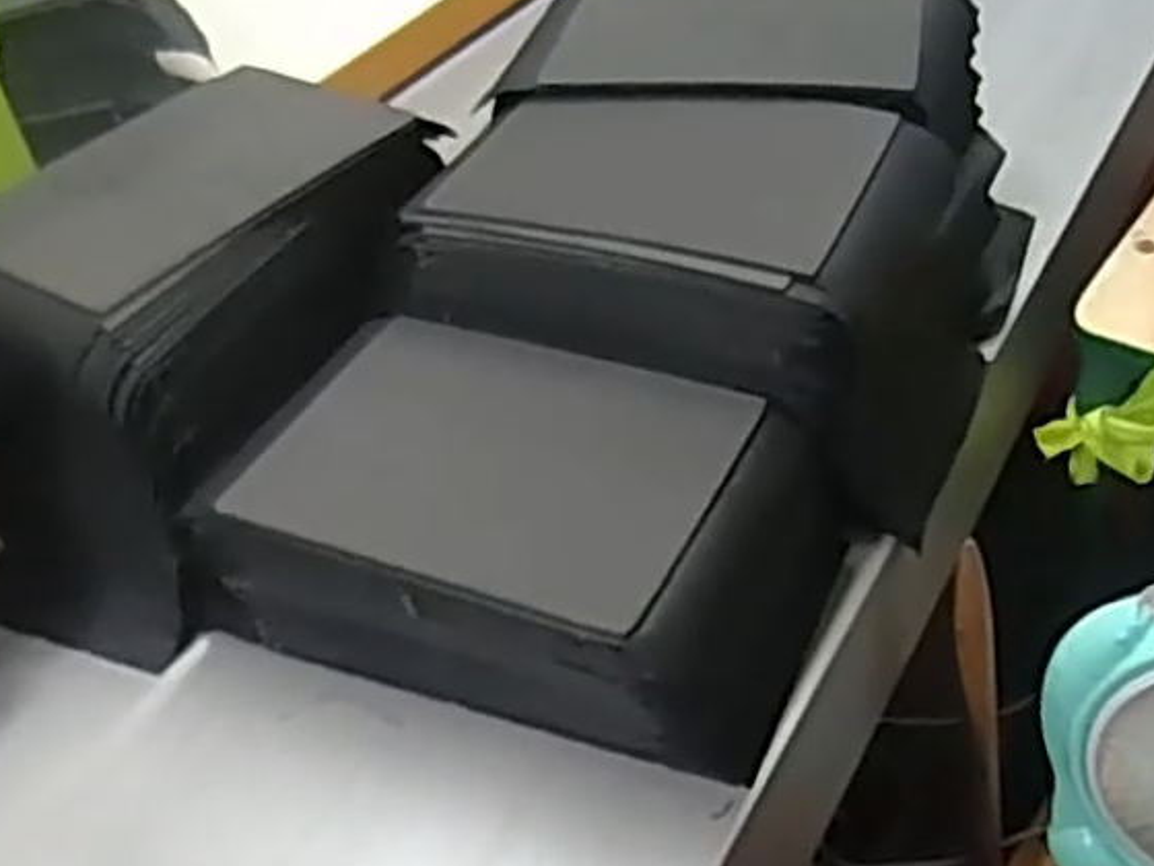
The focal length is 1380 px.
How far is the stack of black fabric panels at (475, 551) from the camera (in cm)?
68.1
